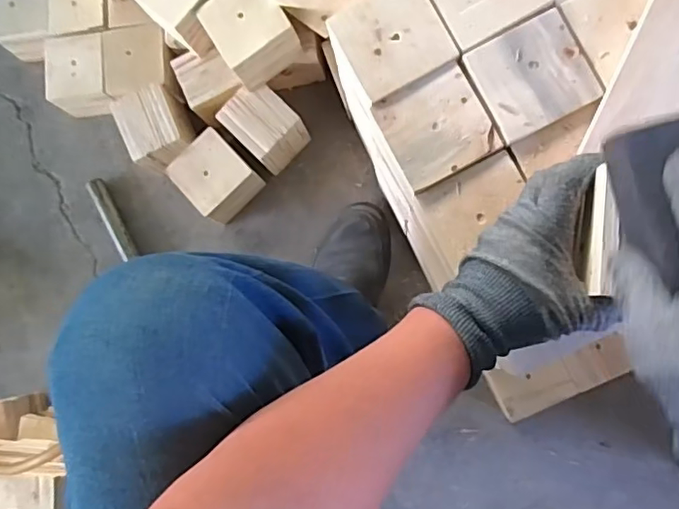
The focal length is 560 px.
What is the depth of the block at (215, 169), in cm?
79.7
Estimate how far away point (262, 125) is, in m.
0.744
